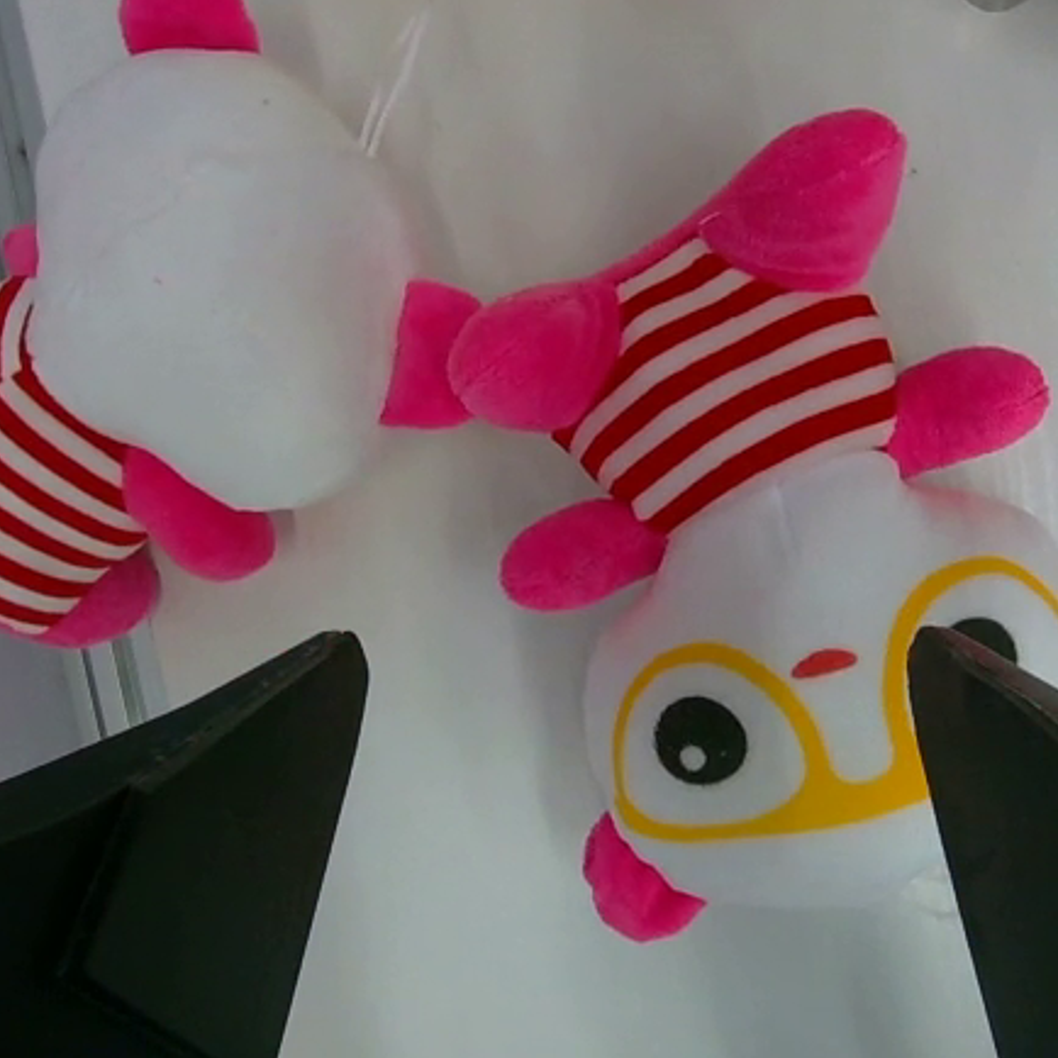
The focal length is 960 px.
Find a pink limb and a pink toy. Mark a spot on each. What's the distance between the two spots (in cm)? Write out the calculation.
Pink limb: at (215, 542), depth: about 27.0 cm
Pink toy: at (193, 349), depth: about 22.1 cm
Gap across the image: about 4.8 cm
Depth gap = 27.0 - 22.1 = 4.9 cm
Distance = sqrt(gap across the image^2 + depth gap^2) = sqrt(4.8^2 + 4.9^2) = 6.9 cm
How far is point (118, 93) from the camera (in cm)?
22.9
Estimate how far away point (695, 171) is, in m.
0.28
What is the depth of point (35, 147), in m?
0.33
